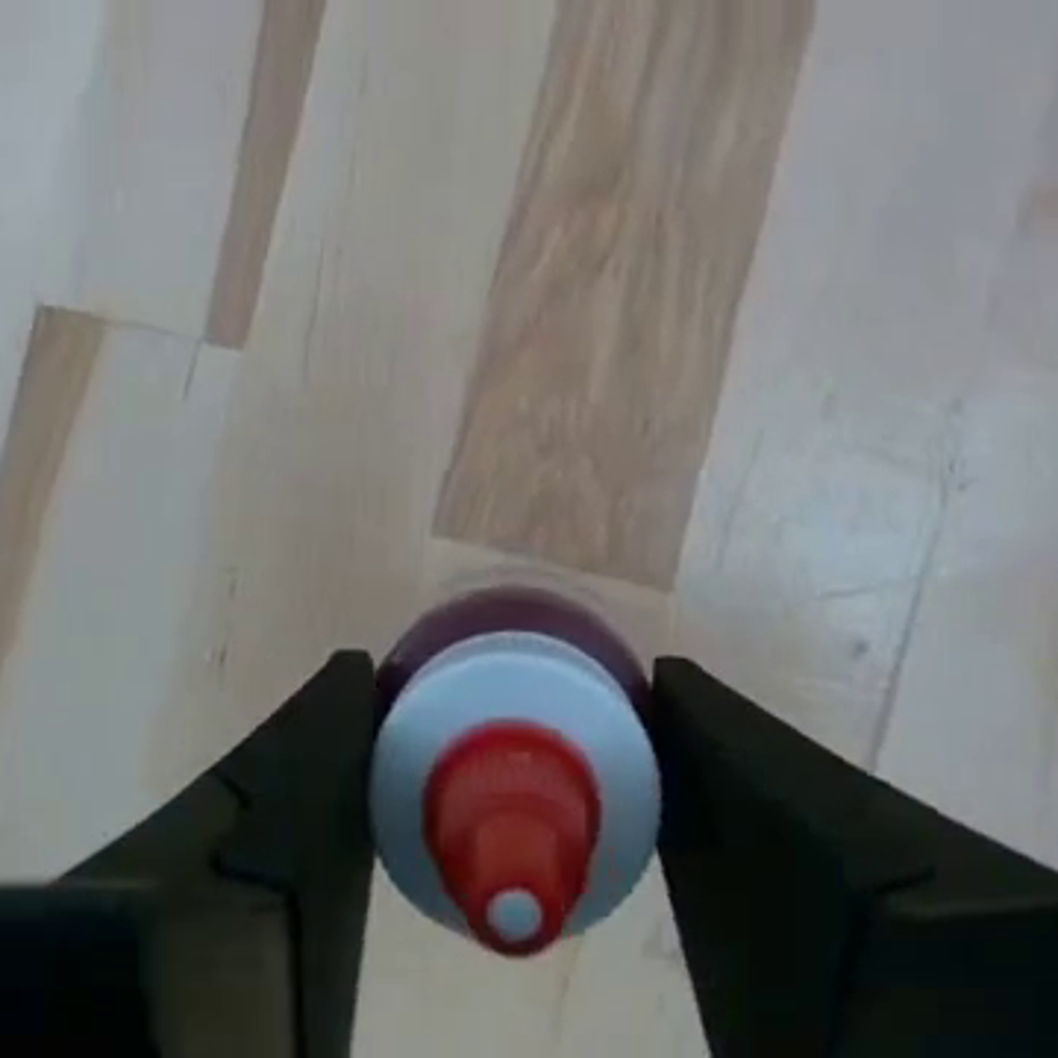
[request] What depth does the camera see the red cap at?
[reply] About 76 mm.
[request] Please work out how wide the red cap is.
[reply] About 14 mm.
